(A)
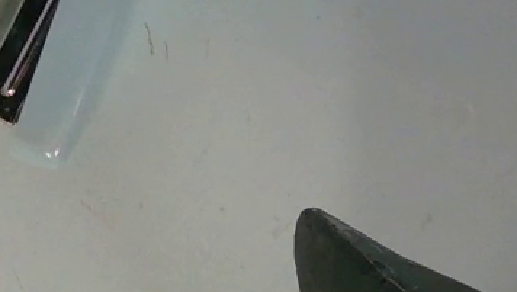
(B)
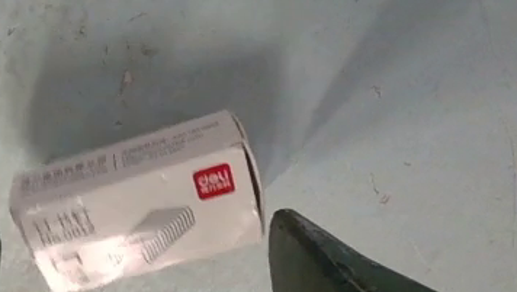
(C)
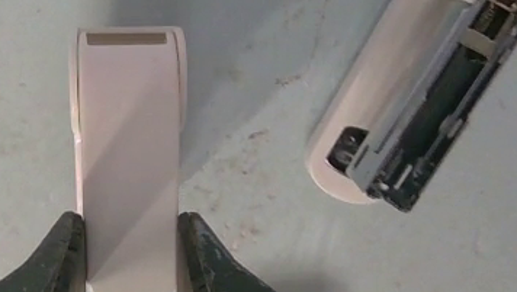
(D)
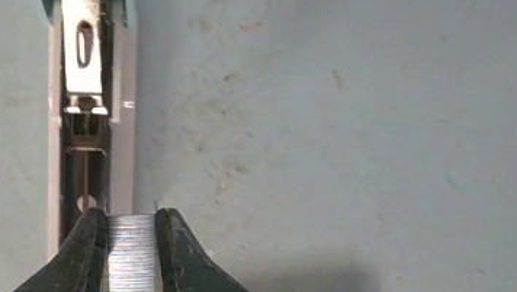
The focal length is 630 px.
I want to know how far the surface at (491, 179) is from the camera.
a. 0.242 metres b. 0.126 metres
a.
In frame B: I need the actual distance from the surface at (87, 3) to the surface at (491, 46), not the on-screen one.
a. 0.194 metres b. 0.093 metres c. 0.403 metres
b.
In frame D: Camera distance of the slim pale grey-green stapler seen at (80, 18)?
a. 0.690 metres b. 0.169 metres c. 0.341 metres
b.
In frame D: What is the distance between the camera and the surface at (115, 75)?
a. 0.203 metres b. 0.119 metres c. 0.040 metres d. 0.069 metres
a.
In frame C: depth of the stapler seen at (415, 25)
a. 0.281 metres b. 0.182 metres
b.
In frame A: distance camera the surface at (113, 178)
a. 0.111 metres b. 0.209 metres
b.
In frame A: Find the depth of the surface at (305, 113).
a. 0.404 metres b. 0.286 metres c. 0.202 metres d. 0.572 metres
c.
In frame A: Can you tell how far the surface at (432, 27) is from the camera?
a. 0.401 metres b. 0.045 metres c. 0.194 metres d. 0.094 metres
c.
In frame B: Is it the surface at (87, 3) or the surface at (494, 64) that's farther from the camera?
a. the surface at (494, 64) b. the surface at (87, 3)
a.
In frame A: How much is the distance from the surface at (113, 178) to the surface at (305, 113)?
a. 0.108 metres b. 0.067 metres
b.
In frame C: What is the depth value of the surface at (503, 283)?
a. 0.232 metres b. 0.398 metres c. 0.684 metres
a.
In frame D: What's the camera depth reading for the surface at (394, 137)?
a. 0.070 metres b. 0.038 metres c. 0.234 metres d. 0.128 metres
c.
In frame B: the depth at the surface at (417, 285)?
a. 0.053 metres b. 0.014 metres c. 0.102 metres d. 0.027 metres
c.
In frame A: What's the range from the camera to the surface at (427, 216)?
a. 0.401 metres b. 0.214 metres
b.
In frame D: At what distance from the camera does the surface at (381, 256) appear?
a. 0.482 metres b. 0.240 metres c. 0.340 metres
b.
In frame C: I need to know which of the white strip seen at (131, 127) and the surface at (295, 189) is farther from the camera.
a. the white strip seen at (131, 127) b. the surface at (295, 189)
b.
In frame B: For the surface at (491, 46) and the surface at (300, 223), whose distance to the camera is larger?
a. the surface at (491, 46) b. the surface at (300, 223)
a.
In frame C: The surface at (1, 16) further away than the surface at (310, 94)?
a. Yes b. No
b.
